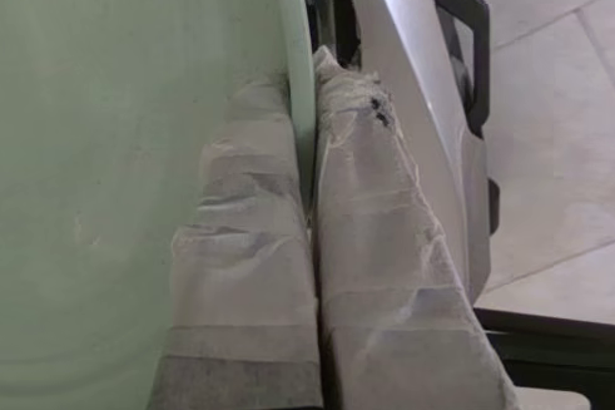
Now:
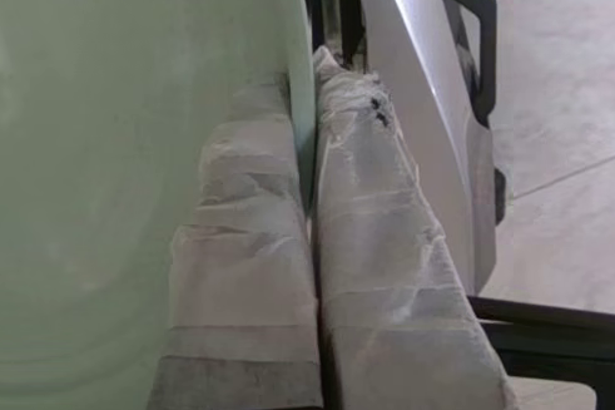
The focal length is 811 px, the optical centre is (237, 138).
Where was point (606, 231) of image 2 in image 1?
out of view
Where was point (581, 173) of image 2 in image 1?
out of view
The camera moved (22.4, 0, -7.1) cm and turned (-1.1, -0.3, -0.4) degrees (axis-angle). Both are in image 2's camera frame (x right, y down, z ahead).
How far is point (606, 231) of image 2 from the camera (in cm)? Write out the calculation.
Same point in image 1: out of view, so can't triangulate
Depth by eye ≈ 115.1 cm
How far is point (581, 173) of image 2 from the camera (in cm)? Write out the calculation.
Same point in image 1: out of view, so can't triangulate
Depth by eye ≈ 112.7 cm
